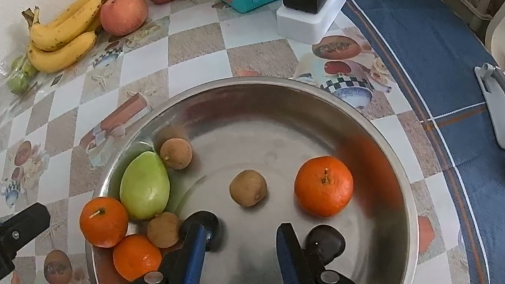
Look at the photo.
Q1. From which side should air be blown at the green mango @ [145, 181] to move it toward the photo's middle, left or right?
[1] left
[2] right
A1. 1

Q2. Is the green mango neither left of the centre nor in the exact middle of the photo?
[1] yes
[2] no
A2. 2

